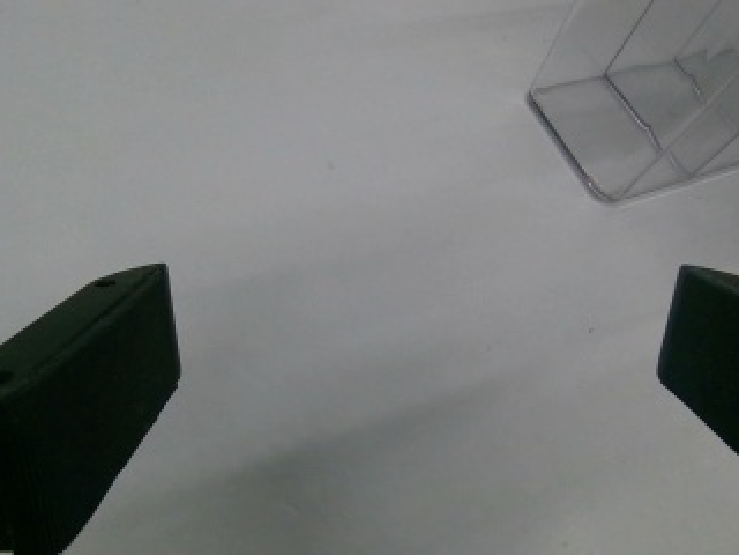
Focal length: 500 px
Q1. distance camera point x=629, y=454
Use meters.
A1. Roughly 0.141m.

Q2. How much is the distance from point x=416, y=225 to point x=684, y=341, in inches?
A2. Roughly 3.7in.

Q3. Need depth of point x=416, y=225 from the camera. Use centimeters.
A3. Roughly 16.6cm.

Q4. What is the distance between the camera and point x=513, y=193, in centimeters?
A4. Roughly 17.8cm.

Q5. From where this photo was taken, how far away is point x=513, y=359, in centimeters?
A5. Roughly 14.9cm.

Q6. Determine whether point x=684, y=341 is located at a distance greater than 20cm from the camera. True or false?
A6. False.

